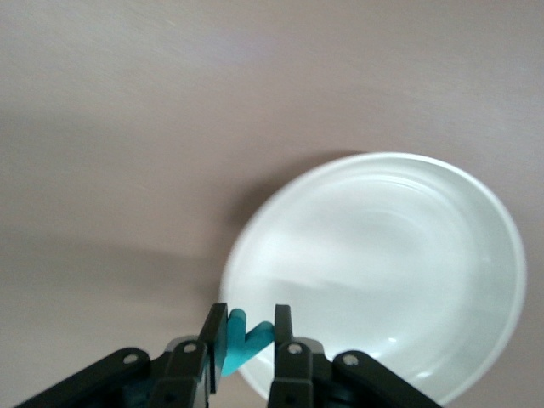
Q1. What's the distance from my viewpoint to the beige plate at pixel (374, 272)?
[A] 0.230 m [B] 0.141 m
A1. [A]

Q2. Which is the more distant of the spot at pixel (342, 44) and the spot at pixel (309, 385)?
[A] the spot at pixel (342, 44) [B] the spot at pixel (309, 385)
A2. [A]

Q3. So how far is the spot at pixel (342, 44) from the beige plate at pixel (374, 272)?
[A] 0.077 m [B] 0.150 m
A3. [B]

